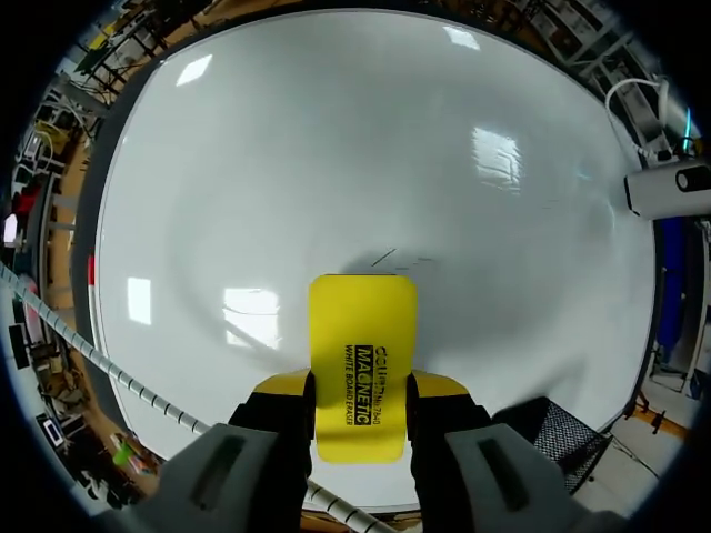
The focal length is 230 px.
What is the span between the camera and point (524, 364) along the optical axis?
0.151m

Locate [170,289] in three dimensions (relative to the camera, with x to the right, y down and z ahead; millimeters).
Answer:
(-158, 14, 146)

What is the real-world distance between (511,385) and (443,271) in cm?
12.1

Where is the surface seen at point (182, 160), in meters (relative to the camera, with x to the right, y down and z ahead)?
(-0.159, -0.099, 0.146)

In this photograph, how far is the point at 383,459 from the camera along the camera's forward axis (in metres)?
0.090

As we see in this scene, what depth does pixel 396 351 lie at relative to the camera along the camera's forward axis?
0.309ft

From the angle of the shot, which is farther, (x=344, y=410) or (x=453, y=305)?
(x=453, y=305)

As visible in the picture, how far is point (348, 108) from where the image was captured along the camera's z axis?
0.148m

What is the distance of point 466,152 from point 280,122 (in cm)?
14.4

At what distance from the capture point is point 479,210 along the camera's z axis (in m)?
0.149

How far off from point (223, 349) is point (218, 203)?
10.9 cm

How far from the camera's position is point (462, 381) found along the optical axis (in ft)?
0.491

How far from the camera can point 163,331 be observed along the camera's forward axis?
14.6 centimetres

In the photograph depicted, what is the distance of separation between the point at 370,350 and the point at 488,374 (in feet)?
0.393

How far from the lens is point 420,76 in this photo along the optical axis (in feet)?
0.485

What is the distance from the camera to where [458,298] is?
0.149m

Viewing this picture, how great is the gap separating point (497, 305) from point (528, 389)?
95mm

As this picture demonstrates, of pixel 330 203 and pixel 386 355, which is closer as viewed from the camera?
pixel 386 355

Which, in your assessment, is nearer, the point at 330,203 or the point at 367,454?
the point at 367,454

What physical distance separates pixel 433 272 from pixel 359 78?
171 mm

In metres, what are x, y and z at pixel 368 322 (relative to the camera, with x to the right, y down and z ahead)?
(0.003, 0.021, 0.096)
